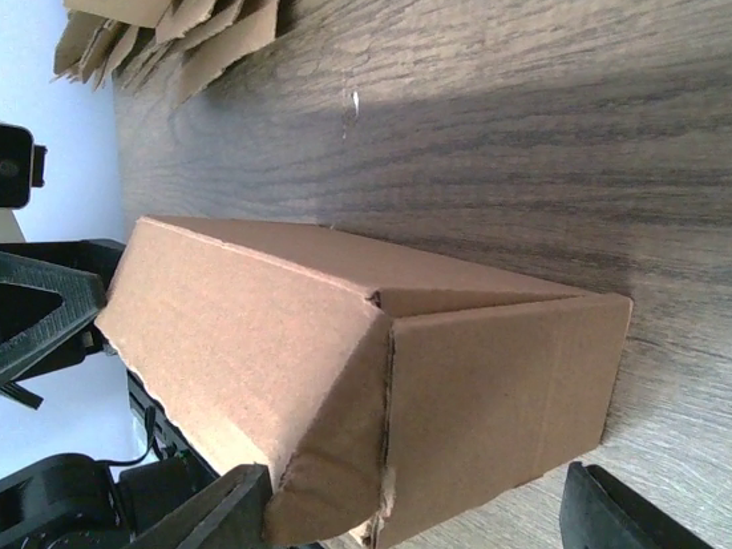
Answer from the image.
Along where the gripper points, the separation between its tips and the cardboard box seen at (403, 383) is 12 millimetres.
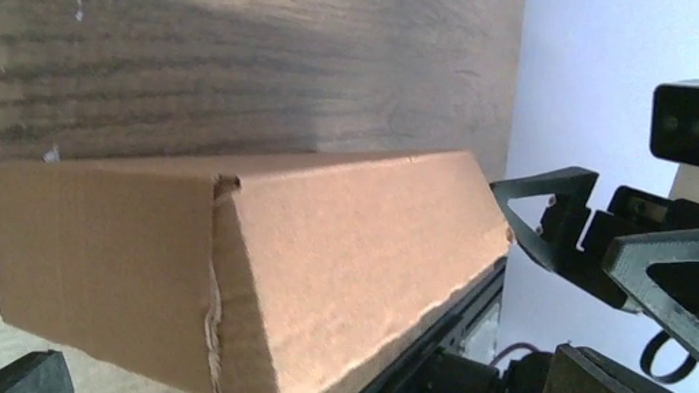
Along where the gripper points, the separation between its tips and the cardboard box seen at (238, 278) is 23 millimetres.
